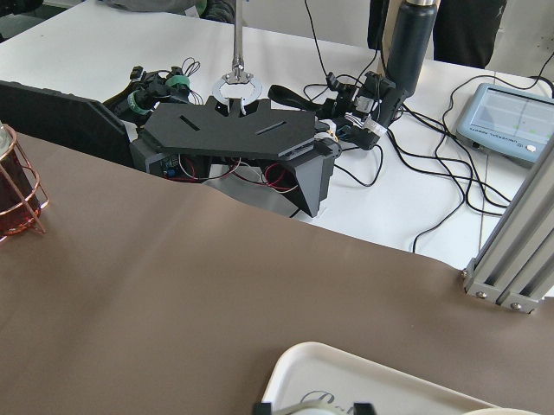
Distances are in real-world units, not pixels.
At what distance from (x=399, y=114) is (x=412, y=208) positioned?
0.261 metres

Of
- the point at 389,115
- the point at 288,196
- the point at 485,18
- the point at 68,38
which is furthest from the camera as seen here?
the point at 485,18

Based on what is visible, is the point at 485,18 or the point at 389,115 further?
the point at 485,18

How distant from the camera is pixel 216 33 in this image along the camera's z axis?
1.061 metres

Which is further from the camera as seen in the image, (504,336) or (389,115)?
(389,115)

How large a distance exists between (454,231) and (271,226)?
11.95 inches

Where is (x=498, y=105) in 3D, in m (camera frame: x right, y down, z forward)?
(0.431, -0.197, 0.783)

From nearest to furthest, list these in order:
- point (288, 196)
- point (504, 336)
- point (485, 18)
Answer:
point (504, 336) → point (288, 196) → point (485, 18)

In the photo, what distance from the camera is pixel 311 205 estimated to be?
0.592 m

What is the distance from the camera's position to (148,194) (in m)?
0.509

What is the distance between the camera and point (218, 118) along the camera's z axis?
0.585 metres

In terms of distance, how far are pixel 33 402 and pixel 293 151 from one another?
385mm

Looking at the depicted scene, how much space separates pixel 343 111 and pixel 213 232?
393mm

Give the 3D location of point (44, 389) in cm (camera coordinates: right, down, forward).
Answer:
(-20.4, 16.0, 34.8)

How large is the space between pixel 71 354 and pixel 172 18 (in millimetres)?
1013

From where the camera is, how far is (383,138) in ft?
2.492

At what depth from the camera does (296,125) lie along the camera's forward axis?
22.54 inches

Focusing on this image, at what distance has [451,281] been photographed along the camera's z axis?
41.9 centimetres

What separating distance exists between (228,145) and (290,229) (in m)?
0.151

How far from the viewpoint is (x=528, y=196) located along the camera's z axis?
31.3 cm

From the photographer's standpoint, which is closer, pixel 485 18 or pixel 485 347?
pixel 485 347

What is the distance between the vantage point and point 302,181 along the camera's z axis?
1.783 ft

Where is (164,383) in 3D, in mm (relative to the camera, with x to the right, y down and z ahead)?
(-99, 156, 352)
